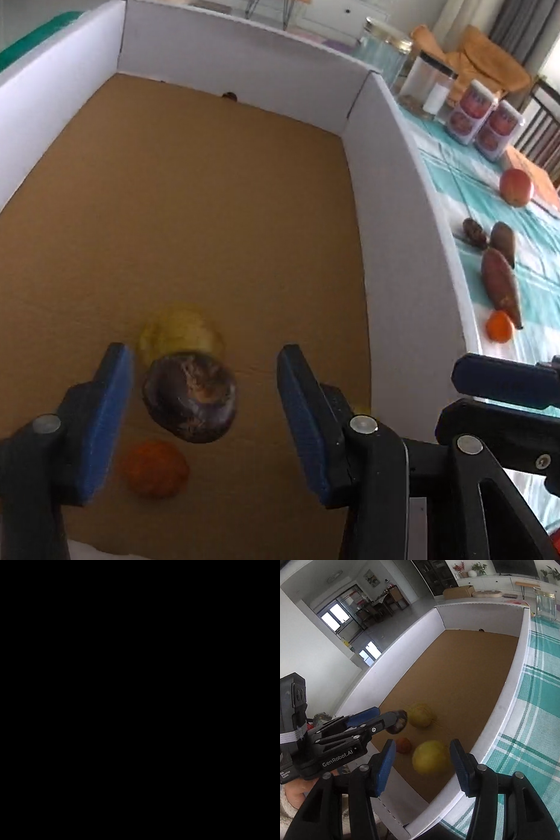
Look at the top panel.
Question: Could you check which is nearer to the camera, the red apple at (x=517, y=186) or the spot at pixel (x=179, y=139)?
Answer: The spot at pixel (x=179, y=139) is nearer.

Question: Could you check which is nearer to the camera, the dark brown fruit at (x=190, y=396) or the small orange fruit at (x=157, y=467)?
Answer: The dark brown fruit is nearer.

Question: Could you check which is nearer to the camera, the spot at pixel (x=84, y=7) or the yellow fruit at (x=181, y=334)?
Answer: The yellow fruit at (x=181, y=334) is nearer.

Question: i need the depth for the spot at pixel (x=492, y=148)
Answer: It's 63.5 cm away.

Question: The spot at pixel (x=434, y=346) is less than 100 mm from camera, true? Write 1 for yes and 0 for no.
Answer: 0

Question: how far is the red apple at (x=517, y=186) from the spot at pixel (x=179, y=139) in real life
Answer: roughly 55.2 cm

